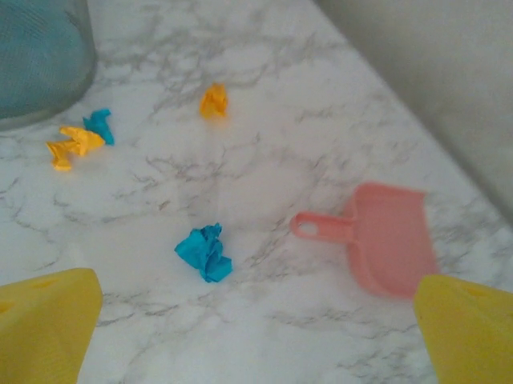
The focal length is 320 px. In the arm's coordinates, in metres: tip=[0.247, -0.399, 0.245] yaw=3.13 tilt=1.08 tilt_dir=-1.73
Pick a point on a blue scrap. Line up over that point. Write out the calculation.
Blue scrap: pixel (205, 253)
Going straight down, the gripper lands at: (193, 346)
Offset right in the picture: about 0.001 m
Offset up in the picture: about 0.081 m
Picture right, in the arm's axes = (cos(yaw), sin(yaw)) = (cos(3.13), sin(3.13)) = (-1.000, 0.012)
Picture up, in the arm's axes = (-sin(yaw), cos(yaw)) = (-0.012, -1.000)
Move = offset right * picture right + offset up * picture up = 0.001 * (-1.000, 0.012) + 0.081 * (-0.012, -1.000) = (-0.002, -0.081) m
Goal = tip + move = (0.247, -0.399) + (-0.002, -0.081) = (0.245, -0.480) m
Distance to move = sqrt((-0.002)^2 + (-0.081)^2) = 0.081 m
Lined up already (within 0.02 m)? 0.081 >= 0.02, so no
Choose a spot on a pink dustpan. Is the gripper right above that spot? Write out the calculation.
Pink dustpan: pixel (393, 240)
Going straight down, the gripper lands at: (193, 346)
Offset right in the picture: about 0.227 m
Offset up in the picture: about 0.124 m
Picture right, in the arm's axes = (cos(yaw), sin(yaw)) = (cos(3.13), sin(3.13)) = (-1.000, 0.012)
Picture up, in the arm's axes = (-sin(yaw), cos(yaw)) = (-0.012, -1.000)
Move = offset right * picture right + offset up * picture up = 0.227 * (-1.000, 0.012) + 0.124 * (-0.012, -1.000) = (-0.228, -0.121) m
Goal = tip + move = (0.247, -0.399) + (-0.228, -0.121) = (0.019, -0.520) m
Distance to move = sqrt((-0.228)^2 + (-0.121)^2) = 0.258 m
Lined up (within 0.02 m)? 0.258 >= 0.02, so no
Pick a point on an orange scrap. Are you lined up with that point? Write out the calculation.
Orange scrap: pixel (213, 102)
Going straight down, the gripper lands at: (193, 346)
Offset right in the picture: about -0.009 m, ignoring height (the point only appears right of the landing spot because of the viewpoint)
Offset up in the picture: about 0.279 m
Picture right, in the arm's axes = (cos(yaw), sin(yaw)) = (cos(3.13), sin(3.13)) = (-1.000, 0.012)
Picture up, in the arm's axes = (-sin(yaw), cos(yaw)) = (-0.012, -1.000)
Move = offset right * picture right + offset up * picture up = -0.009 * (-1.000, 0.012) + 0.279 * (-0.012, -1.000) = (0.006, -0.279) m
Goal = tip + move = (0.247, -0.399) + (0.006, -0.279) = (0.253, -0.678) m
Distance to move = sqrt(0.006^2 + (-0.279)^2) = 0.279 m
Lined up (within 0.02 m)? 0.279 >= 0.02, so no
